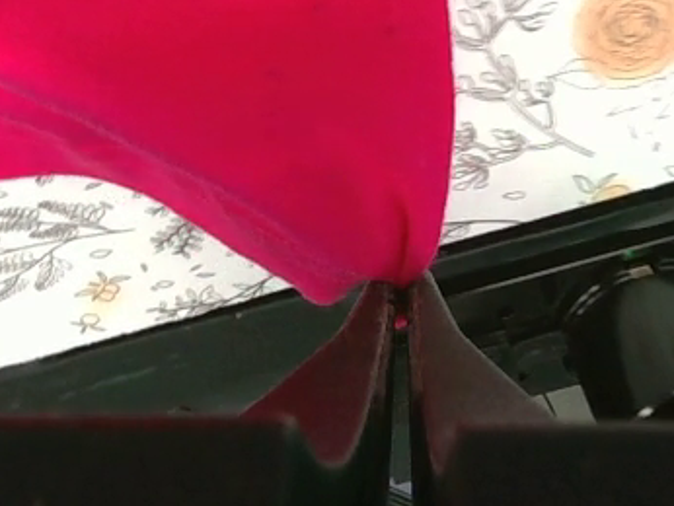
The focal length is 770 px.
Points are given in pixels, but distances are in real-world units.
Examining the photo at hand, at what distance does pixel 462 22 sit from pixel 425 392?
149mm

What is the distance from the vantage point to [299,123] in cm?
21.8

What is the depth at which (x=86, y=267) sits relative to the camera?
0.260 m

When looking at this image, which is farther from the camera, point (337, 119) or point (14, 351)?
point (14, 351)

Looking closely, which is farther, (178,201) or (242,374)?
(242,374)

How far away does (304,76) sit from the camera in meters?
0.211

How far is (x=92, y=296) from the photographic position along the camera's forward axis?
0.268m

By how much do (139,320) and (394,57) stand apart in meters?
0.133

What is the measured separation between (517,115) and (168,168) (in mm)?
106

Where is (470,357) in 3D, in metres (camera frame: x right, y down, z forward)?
(0.018, 0.014, 0.101)

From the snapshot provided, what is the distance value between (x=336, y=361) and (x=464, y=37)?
0.463 ft

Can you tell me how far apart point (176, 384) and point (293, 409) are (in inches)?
8.89

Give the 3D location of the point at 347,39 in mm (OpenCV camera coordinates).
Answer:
(3, -58, 205)

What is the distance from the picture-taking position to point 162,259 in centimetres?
26.0

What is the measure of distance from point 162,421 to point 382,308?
8.9 cm

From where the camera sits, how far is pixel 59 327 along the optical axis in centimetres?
27.6

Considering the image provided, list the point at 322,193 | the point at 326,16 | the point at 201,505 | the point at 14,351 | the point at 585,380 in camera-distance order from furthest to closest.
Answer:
the point at 14,351 > the point at 585,380 > the point at 322,193 > the point at 326,16 > the point at 201,505

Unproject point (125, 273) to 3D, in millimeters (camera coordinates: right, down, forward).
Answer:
(-70, 6, 263)

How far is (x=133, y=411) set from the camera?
1.021 feet

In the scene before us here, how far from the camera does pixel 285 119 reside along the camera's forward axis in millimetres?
217

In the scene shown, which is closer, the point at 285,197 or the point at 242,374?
the point at 285,197

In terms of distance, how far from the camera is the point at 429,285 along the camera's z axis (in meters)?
0.139

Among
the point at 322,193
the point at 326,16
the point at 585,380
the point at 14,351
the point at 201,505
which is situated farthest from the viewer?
the point at 14,351
